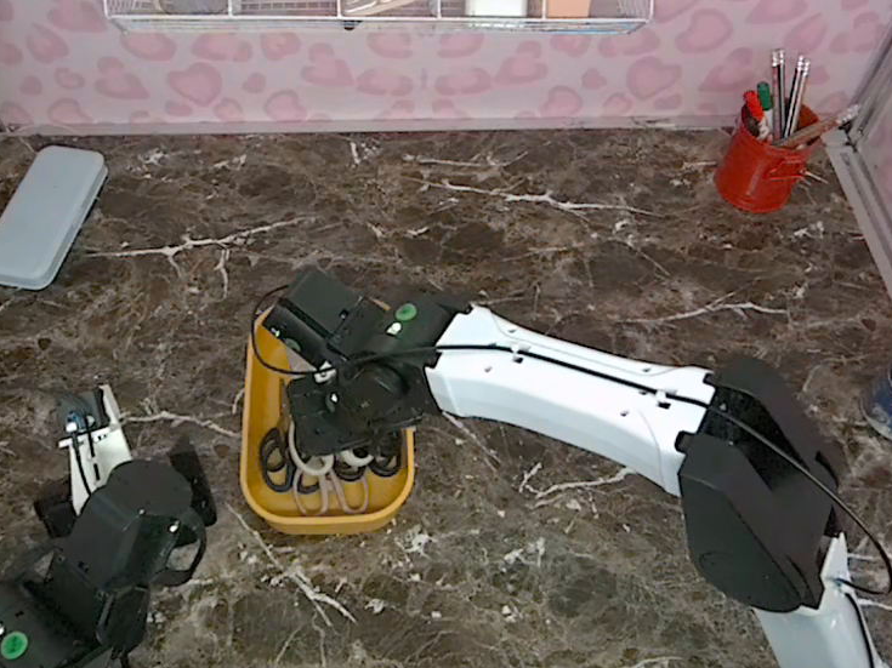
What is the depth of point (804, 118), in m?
1.092
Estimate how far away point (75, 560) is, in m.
0.579
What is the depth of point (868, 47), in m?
1.176
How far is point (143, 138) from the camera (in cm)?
123.2
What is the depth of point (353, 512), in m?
0.871
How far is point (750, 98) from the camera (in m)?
1.087
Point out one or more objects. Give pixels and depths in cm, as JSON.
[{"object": "grey pencil case", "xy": [47, 205], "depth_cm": 113.3}, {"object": "pens in cup", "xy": [772, 110], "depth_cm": 110.5}, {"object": "red pen cup", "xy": [756, 176], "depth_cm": 113.2}]
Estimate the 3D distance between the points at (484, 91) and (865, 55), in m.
0.496
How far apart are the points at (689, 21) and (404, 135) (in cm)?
39.3
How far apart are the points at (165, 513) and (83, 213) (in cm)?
62.6
